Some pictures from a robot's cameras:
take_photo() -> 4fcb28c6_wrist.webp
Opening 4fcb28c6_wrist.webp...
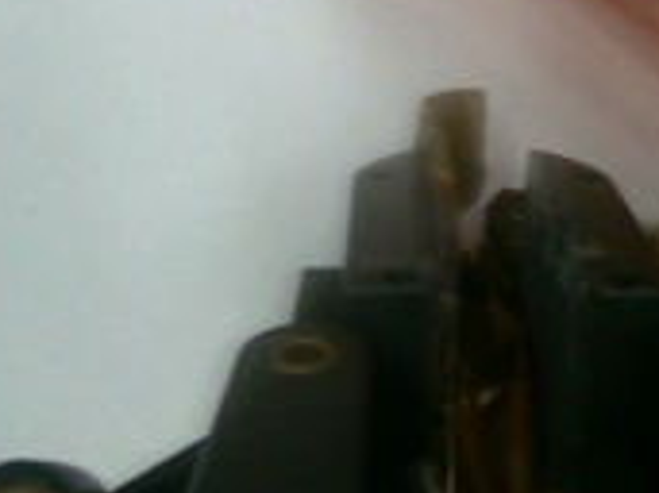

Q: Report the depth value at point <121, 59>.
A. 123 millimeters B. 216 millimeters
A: A
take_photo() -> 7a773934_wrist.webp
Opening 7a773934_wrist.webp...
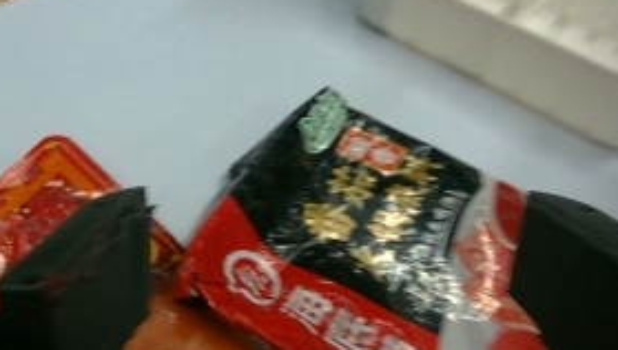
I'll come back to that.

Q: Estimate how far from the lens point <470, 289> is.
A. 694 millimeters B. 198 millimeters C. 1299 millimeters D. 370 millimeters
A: B
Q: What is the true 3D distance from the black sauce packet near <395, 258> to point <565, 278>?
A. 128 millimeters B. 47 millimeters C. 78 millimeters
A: A
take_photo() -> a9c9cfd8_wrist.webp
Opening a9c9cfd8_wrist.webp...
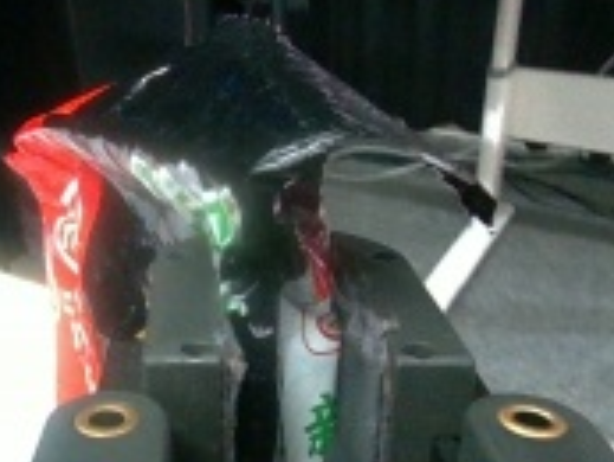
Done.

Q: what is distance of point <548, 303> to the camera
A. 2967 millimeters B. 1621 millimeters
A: B
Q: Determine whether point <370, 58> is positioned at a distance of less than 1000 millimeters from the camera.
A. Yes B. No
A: B
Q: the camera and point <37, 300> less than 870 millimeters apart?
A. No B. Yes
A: B
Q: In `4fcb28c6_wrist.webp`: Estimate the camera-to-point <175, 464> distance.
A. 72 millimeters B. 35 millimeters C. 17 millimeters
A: A
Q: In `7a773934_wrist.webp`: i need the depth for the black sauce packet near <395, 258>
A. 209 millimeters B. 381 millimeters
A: A
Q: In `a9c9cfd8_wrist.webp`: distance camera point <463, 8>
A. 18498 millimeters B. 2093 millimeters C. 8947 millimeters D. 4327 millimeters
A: B
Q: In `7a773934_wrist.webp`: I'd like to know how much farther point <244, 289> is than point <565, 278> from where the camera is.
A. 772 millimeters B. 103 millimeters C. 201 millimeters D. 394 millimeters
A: B
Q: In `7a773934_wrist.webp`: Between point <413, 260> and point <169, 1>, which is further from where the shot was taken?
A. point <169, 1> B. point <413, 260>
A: A
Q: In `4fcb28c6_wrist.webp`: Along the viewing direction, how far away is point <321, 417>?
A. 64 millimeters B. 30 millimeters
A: A
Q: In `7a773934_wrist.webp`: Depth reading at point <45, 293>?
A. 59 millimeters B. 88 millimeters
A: A
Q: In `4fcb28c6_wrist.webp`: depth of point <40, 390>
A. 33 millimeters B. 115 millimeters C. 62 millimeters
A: B
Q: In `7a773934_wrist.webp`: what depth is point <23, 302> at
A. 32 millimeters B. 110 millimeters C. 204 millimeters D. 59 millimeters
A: D
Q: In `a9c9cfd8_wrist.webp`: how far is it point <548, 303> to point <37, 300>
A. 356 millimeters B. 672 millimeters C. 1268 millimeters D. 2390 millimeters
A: C
